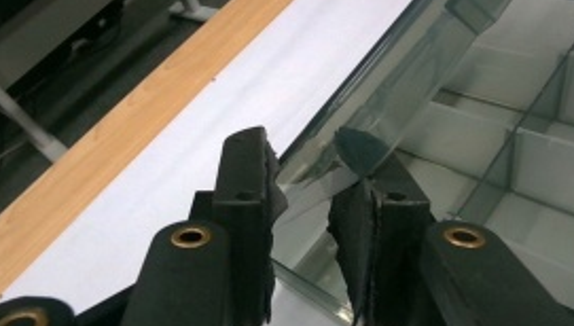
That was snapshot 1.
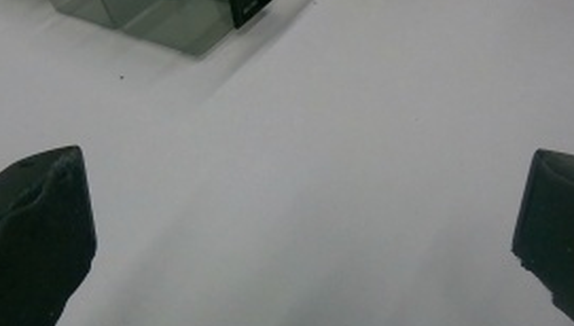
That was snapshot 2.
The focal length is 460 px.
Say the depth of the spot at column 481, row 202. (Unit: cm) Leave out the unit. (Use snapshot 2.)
14.9
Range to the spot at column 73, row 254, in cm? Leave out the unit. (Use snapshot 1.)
27.3
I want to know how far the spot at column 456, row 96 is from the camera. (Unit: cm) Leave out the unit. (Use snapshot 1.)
25.9
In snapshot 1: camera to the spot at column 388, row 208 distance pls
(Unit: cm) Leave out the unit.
8.3
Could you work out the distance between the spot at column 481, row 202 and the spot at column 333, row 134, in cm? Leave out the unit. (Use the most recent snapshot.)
5.9
